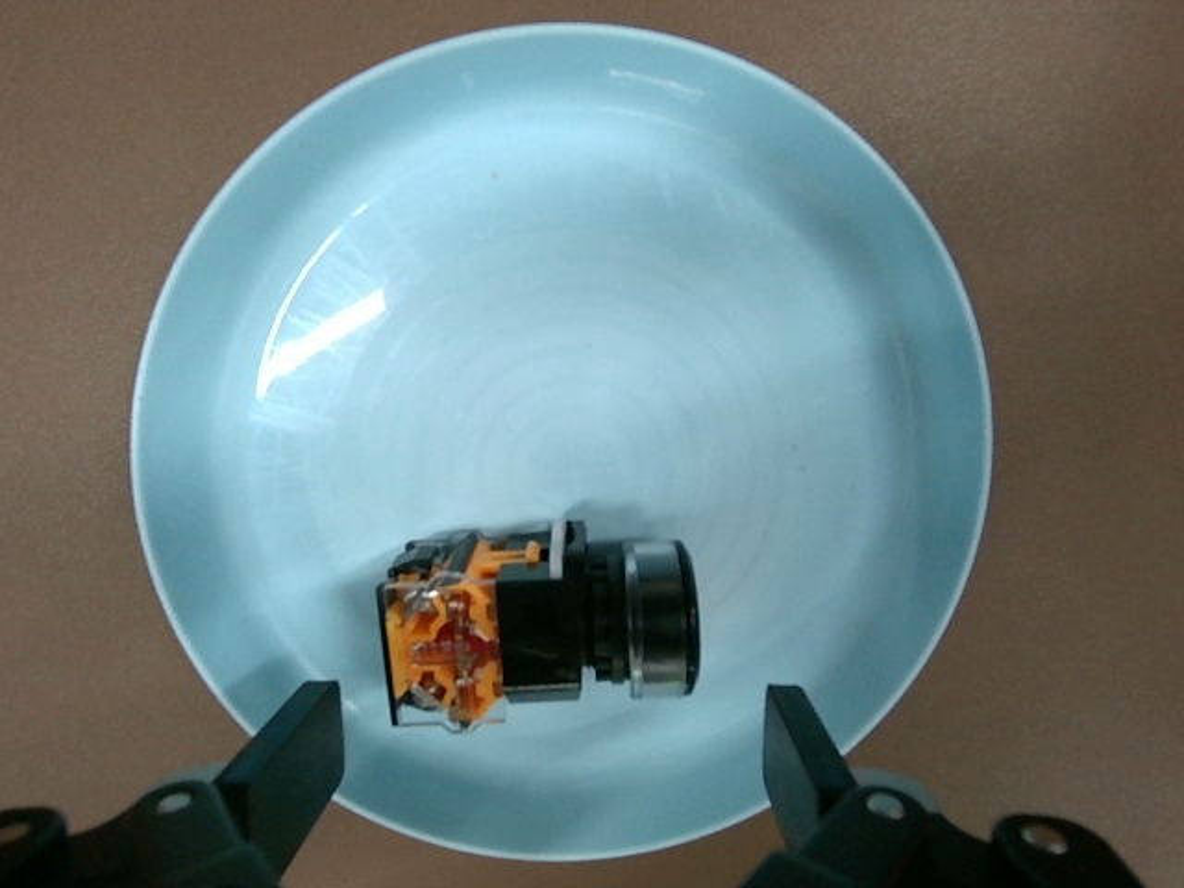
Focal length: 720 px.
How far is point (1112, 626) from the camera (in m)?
0.198
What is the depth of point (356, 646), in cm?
17.4
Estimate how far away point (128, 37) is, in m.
0.149
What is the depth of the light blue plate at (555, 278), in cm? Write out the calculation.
Real span ≈ 18.5 cm
Edge pixels: (229, 179), (896, 702)
Span in the image = √((896 − 229)² + (702 − 179)²) = 848 px
Depth = focal length × real span ÷ span in the image = 720 × 18.5 ÷ 848 = 15.7 cm
